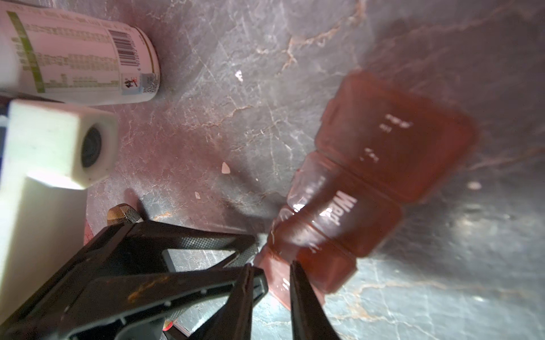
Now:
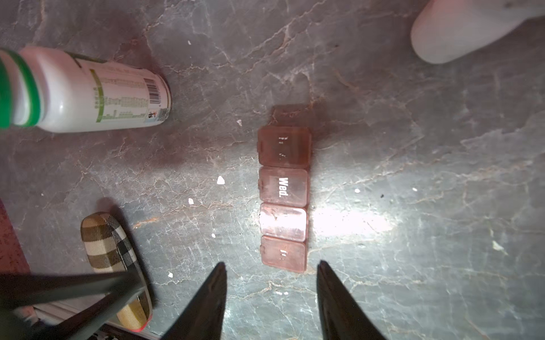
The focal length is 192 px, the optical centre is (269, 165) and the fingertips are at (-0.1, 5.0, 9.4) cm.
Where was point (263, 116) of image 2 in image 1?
[272, 56]
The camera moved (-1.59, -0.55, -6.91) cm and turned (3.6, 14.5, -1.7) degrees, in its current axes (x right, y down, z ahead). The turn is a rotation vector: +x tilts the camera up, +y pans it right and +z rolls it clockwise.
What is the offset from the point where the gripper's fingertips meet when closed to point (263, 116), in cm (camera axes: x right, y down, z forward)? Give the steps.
Same point in image 1: (272, 56)
Lens distortion: small
Corrected for the turn = (272, 56) rotated by (-3.6, -14.5, 1.7) degrees = (226, 68)
Parallax in y = 68 − 116 = -48 px
Pixels from centre = 68 − 165 = -97 px
Depth = (focal length × move down − pixels from centre × move ahead) / parallax = (192 × (-0.55) − (-97) × (-6.91)) / (-48) = (-105.6 − 670.27) / (-48) = -775.87 / (-48) = 16.2 cm
Right of the camera ≈ -0.5 cm
Down from the camera ≈ -3.9 cm
Offset = (right, down, depth) − fingertips = (-0.5, -3.9, 16.2) − (-0.1, 5.0, 9.4) = (-0.4, -8.9, 6.8) cm
Between the fingers? no
